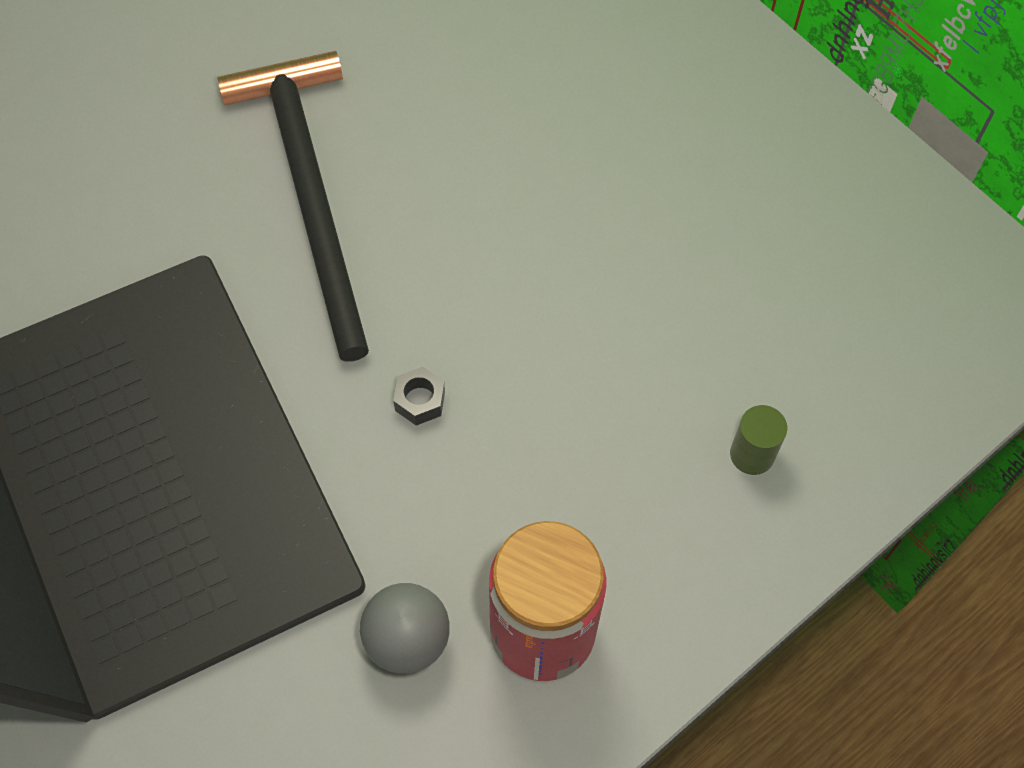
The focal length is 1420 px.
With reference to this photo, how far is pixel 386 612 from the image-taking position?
1.028m

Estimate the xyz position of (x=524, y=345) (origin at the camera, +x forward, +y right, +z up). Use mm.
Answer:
(1195, 11, 32)

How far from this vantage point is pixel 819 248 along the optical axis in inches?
48.73

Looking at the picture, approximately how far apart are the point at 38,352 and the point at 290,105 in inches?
12.18

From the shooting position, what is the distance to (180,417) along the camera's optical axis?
1.151 metres

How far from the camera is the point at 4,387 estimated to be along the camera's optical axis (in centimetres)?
116.0

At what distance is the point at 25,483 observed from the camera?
1.125 metres

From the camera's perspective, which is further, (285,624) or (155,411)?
(155,411)

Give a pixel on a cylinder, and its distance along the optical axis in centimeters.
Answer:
[758,439], 109.9 centimeters

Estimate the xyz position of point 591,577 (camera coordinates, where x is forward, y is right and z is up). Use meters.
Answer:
(0.958, 0.054, -0.130)

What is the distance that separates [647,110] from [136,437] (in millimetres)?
541

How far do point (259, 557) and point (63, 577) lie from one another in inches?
5.91

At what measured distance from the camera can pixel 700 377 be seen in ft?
3.882

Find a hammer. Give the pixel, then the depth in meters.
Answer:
(307,181), 1.234 meters

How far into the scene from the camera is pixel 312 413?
1166mm

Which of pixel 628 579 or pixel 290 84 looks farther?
pixel 290 84

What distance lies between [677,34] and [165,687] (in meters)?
0.746

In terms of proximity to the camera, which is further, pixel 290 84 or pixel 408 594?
pixel 290 84

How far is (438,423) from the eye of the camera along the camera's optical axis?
1163mm
